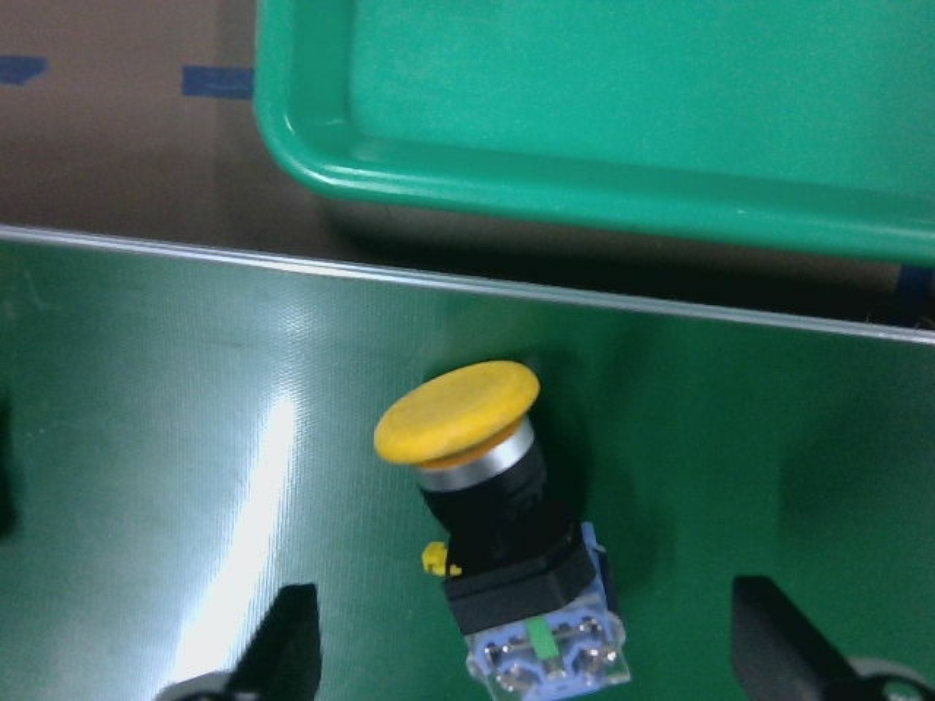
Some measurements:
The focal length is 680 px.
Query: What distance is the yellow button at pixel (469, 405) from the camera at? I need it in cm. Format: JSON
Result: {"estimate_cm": 15.5}
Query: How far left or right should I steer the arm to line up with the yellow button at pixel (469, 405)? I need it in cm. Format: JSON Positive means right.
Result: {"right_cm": -1.2}
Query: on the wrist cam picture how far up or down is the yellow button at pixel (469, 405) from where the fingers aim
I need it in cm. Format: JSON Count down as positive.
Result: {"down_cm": -4.5}
